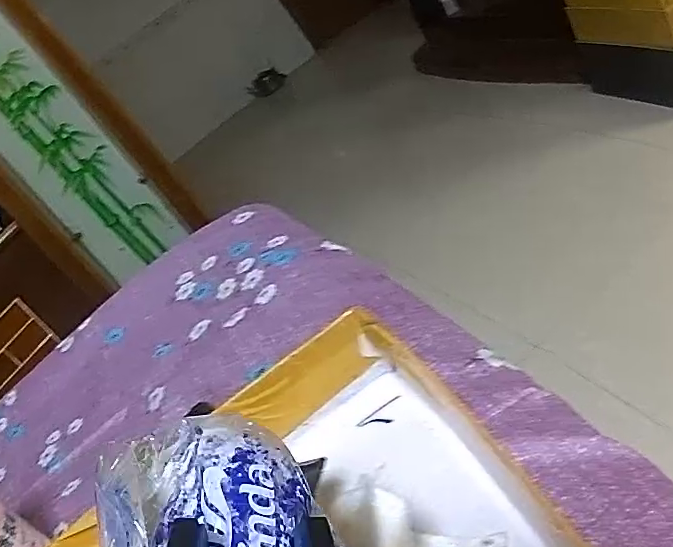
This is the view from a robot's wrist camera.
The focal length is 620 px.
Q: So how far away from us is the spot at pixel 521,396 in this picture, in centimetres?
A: 26.4 centimetres
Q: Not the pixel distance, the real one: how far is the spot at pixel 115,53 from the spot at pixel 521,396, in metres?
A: 4.305 metres
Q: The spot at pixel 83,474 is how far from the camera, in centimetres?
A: 41.0 centimetres
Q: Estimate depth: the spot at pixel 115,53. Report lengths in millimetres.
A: 3928 millimetres
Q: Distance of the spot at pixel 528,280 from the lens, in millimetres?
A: 1491 millimetres
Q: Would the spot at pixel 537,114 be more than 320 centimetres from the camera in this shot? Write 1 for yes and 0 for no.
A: 0
